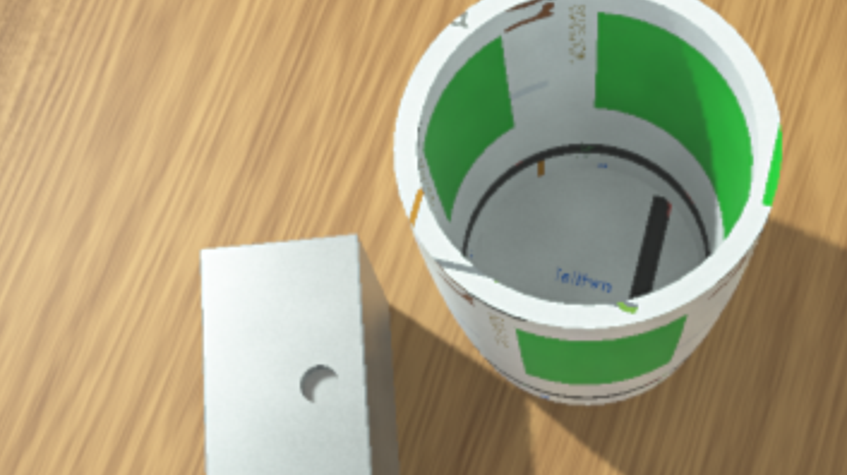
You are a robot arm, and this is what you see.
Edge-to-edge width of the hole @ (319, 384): 1 cm
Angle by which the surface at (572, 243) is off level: 0 degrees
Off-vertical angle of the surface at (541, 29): 1 degree
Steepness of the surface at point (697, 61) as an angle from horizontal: 89 degrees
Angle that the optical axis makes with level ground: 70 degrees
